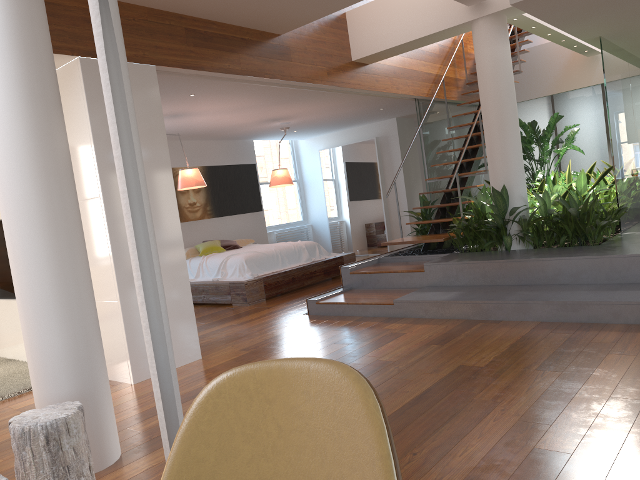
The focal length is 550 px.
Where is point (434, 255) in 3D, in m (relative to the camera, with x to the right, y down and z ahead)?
(1.19, 0.16, 5.77)

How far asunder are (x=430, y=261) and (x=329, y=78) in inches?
86.1

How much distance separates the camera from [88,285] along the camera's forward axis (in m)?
2.58

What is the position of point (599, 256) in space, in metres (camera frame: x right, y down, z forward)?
(2.14, 0.13, 4.25)

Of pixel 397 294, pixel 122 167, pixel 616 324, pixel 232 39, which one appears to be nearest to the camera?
pixel 122 167

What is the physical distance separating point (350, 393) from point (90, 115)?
3.30 metres

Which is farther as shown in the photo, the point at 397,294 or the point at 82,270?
the point at 397,294

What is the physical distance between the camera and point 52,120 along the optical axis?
2.48m

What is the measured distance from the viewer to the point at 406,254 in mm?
6293

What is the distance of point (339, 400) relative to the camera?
44.6 inches

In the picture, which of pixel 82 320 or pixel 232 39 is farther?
pixel 232 39

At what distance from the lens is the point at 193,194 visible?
8784 mm

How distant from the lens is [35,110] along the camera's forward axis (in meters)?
2.42

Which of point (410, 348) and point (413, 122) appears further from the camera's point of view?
point (413, 122)

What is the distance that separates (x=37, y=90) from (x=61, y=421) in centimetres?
141

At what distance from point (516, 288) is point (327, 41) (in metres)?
3.18

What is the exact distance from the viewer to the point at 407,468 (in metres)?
2.16

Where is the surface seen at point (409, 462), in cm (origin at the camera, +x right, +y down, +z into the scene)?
(35, 89, 221)

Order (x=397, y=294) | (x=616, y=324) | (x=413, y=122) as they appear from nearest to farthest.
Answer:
(x=616, y=324) → (x=397, y=294) → (x=413, y=122)

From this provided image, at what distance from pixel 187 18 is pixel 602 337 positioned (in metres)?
3.82

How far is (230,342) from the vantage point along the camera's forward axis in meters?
4.73

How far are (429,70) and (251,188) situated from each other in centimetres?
377

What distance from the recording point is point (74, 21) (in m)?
3.72
